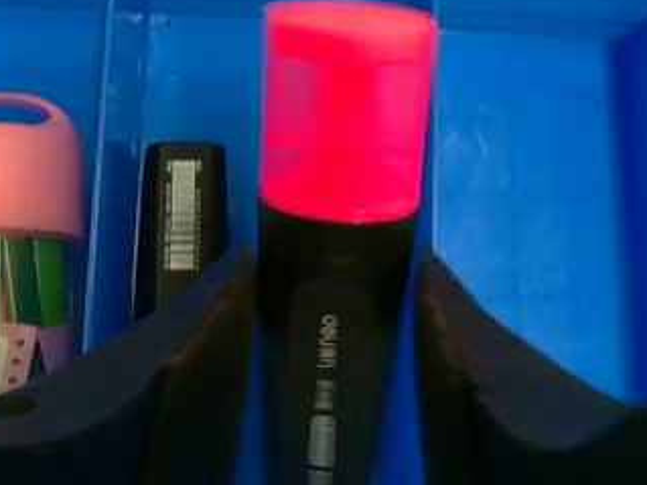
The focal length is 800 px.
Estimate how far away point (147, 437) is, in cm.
7.8
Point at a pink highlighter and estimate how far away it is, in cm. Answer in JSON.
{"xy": [349, 63], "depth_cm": 12.0}
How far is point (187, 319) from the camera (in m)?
0.106
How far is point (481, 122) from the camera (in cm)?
26.4
